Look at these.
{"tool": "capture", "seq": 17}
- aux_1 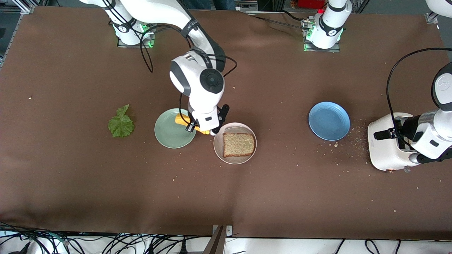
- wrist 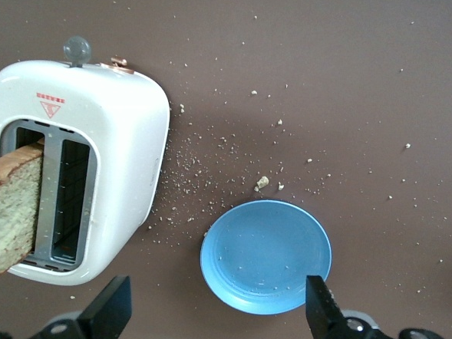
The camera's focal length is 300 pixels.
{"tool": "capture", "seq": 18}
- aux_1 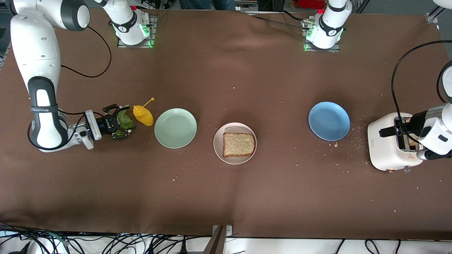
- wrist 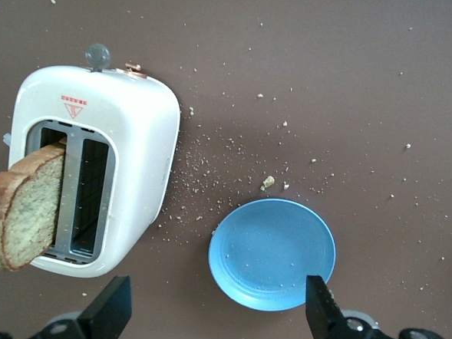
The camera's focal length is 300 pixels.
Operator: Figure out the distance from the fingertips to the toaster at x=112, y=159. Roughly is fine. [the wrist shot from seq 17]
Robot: 16 centimetres
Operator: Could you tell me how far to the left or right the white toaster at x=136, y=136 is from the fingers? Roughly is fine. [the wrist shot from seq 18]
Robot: Left 9 centimetres
